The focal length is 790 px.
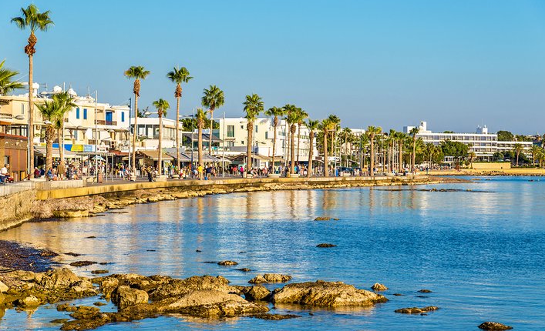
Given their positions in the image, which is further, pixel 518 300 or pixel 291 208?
pixel 291 208

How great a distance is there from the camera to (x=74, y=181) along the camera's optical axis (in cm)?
5558

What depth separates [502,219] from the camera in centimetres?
6015

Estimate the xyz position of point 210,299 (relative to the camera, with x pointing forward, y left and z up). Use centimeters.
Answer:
(2053, 161, -351)

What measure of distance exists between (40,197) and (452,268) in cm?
2728

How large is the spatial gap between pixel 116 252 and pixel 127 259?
213 centimetres

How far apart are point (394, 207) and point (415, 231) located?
24116mm

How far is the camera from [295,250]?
116 feet

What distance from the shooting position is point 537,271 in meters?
30.4

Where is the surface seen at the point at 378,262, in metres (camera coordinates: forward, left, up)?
(31.86, -4.28, -3.95)

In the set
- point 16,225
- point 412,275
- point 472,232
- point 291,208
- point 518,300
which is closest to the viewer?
point 518,300

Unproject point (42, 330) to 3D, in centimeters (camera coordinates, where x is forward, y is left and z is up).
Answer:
(1819, 531, -382)

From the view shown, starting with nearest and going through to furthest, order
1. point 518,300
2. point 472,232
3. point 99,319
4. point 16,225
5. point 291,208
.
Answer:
point 99,319
point 518,300
point 16,225
point 472,232
point 291,208

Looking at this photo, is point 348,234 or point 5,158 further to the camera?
point 5,158

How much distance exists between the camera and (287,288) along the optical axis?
21.8 meters

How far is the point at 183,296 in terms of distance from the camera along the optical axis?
20.8 metres

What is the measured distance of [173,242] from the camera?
3736 cm

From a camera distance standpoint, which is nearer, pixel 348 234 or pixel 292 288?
pixel 292 288

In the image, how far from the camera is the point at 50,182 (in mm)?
50673

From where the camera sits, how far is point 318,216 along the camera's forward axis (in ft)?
191

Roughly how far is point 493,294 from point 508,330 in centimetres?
530

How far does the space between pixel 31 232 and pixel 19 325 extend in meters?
19.4

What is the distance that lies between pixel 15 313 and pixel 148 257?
1138 centimetres
